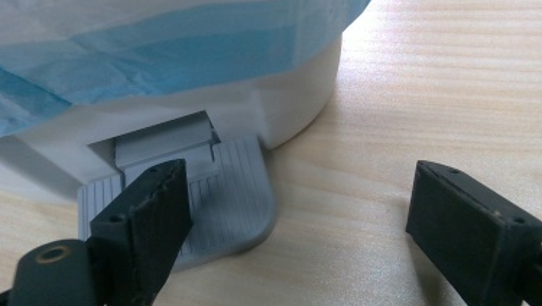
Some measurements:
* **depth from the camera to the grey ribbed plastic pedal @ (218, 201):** 10.7 cm
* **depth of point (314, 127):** 13.6 cm
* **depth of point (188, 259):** 10.4 cm
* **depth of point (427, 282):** 9.8 cm
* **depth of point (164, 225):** 7.4 cm
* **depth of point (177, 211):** 8.2 cm
